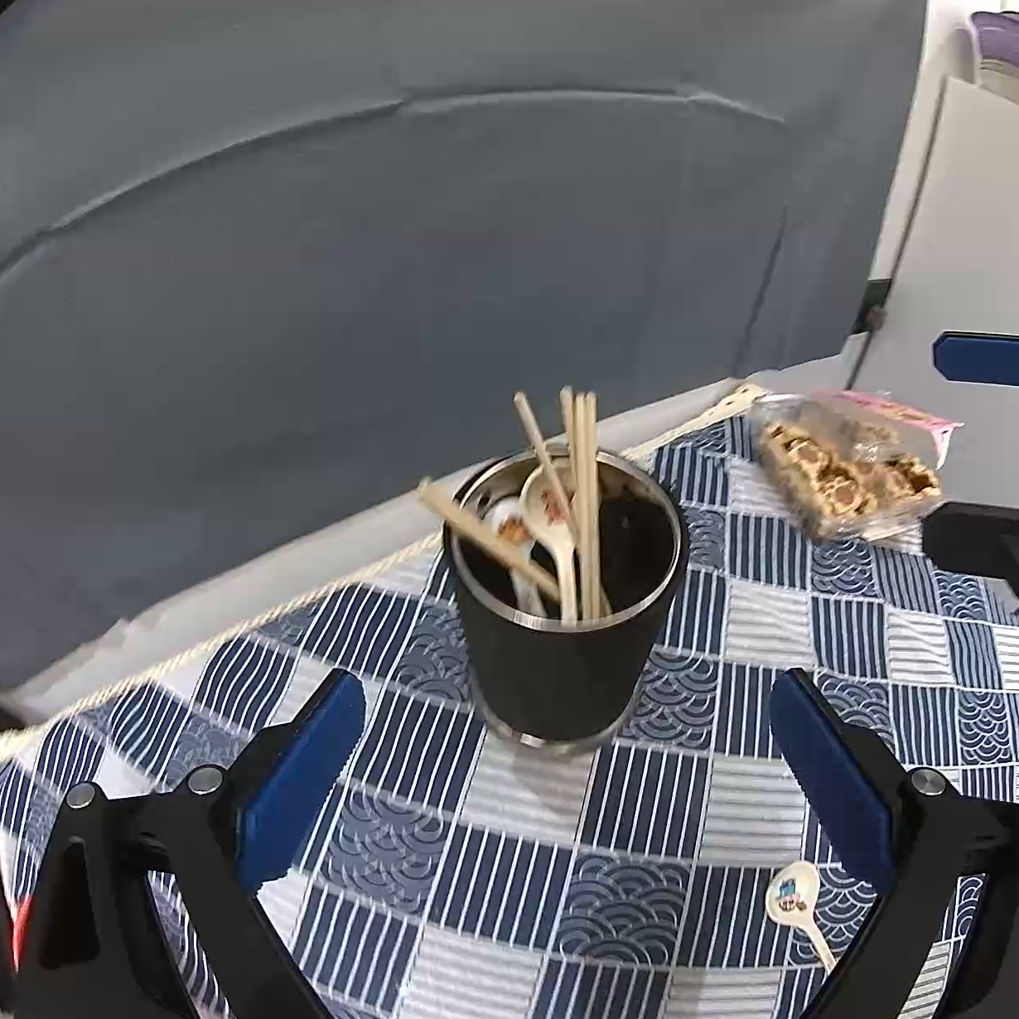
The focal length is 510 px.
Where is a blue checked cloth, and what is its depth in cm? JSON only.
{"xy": [490, 903], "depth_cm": 23.9}
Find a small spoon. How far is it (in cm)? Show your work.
Location: (545, 521)
Edges: (529, 475), (578, 608)
Size in the image = sqrt((578 - 529)^2 + (608 - 475)^2) = 142 px
Physical size: about 7.3 cm
Depth = focal length * physical size / size in the image = 510 * 7.3 / 142 = 26.2 cm
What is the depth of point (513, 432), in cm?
43.8
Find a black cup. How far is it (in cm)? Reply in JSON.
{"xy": [549, 682], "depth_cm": 22.2}
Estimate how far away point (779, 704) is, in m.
0.107
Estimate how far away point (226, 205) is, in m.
0.186
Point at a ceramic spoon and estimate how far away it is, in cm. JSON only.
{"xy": [504, 518], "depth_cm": 25.4}
